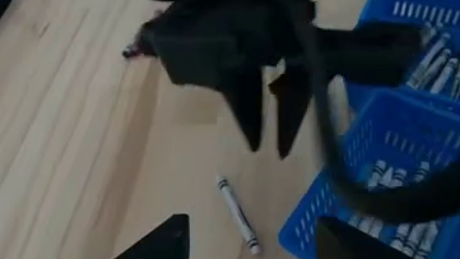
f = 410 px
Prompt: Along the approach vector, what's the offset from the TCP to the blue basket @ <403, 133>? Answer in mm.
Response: 231 mm

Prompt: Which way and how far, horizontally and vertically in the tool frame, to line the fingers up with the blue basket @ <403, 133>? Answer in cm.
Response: 14.2 cm right, 3.6 cm down

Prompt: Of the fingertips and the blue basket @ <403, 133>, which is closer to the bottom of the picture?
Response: the fingertips

